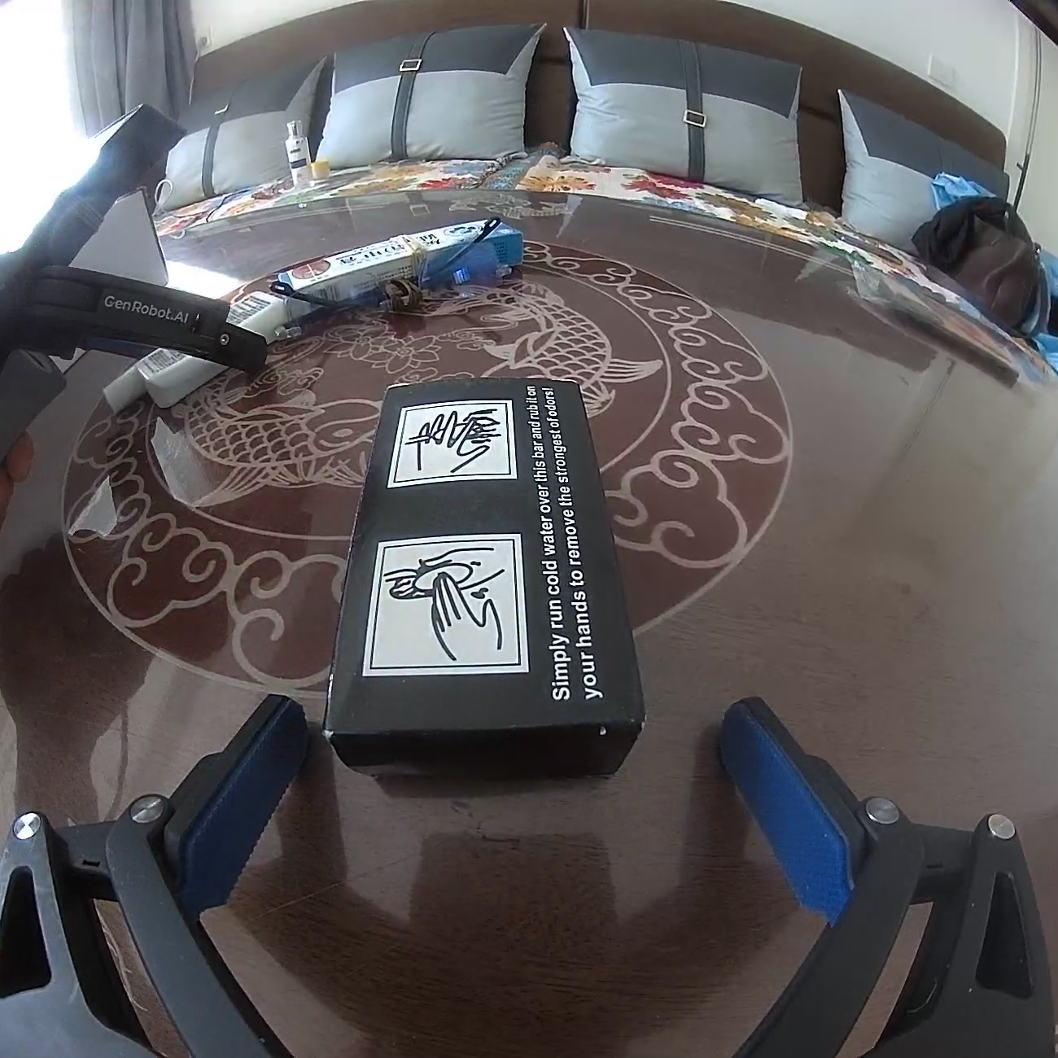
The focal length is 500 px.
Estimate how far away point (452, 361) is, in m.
0.200
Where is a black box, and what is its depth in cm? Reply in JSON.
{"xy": [490, 655], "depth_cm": 8.7}
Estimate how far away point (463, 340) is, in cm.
21.1
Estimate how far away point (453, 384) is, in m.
0.134
